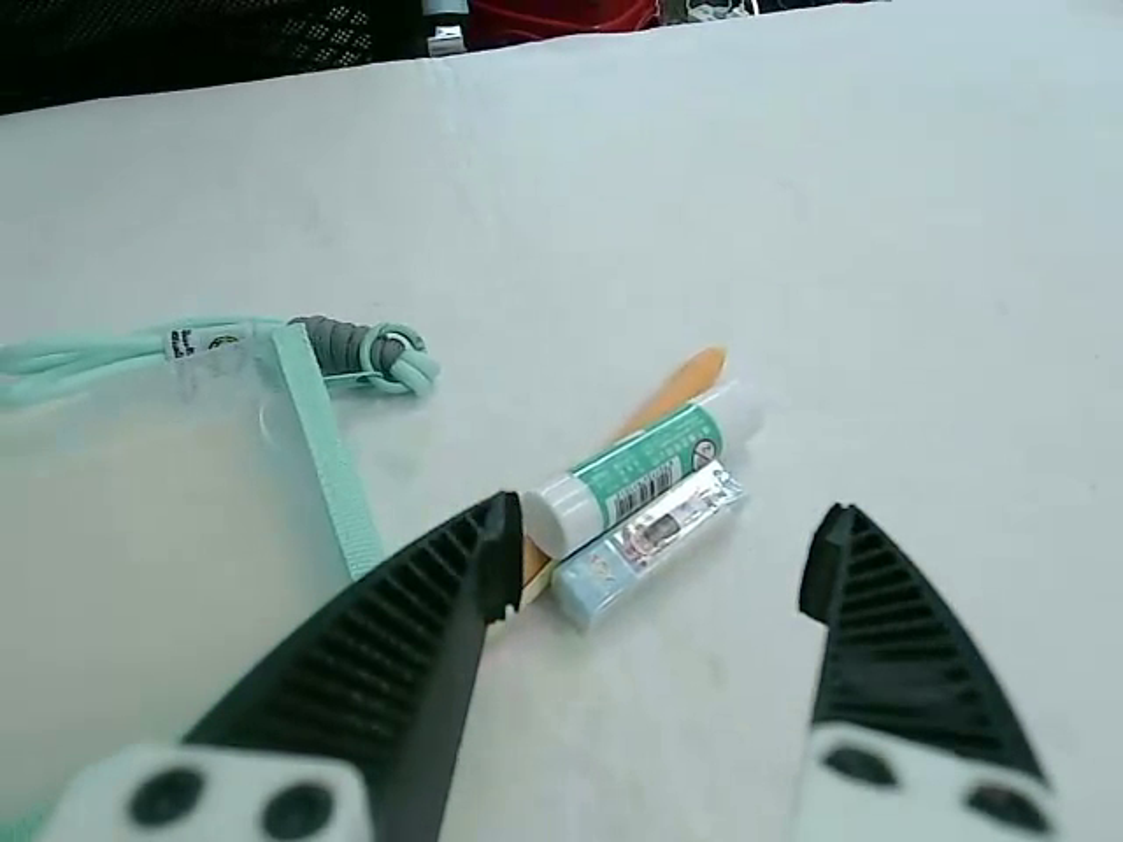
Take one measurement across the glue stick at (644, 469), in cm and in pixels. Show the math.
Real size: about 1.8 cm
Edge pixels: (626, 438), (659, 494)
Size in pixels = sqrt((659 - 626)^2 + (494 - 438)^2) = 65 px
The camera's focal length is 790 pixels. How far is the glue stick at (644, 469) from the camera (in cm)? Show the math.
Depth = focal length * real size / size in pixels = 790 * 1.8 / 65 = 21.9 cm
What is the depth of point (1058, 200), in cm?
33.6
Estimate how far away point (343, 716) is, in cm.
8.6
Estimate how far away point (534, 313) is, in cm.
28.7
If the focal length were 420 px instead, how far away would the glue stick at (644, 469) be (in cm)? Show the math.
Depth = focal length * real size / size in pixels = 420 * 1.8 / 65 = 11.6 cm
